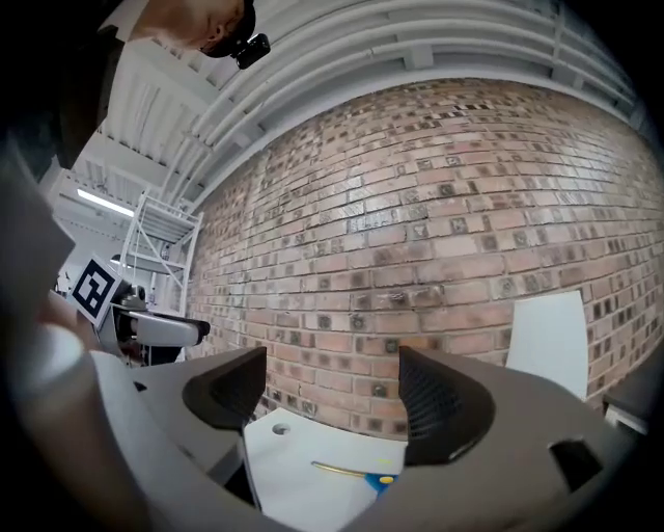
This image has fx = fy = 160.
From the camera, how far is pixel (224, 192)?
1.156 metres
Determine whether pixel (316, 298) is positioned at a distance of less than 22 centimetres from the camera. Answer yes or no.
No
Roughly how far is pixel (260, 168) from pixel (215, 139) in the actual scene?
0.818 metres
